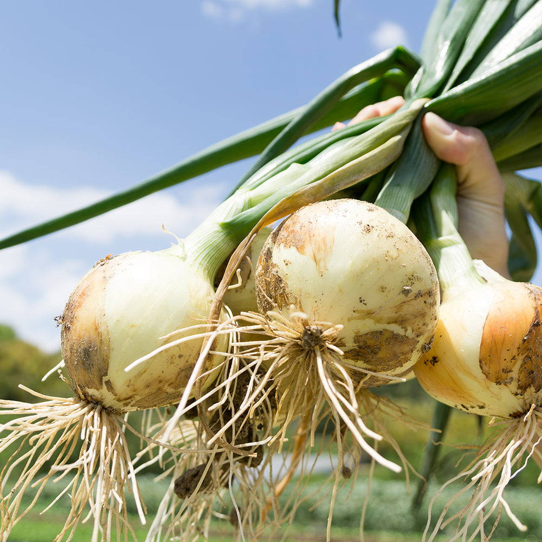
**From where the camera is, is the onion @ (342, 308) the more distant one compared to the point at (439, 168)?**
no

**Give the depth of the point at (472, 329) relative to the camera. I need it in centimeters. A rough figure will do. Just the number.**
38

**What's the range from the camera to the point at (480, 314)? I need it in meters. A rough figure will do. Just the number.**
0.38

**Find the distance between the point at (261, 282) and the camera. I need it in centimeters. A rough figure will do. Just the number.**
38

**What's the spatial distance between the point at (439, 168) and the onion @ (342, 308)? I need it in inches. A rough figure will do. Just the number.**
7

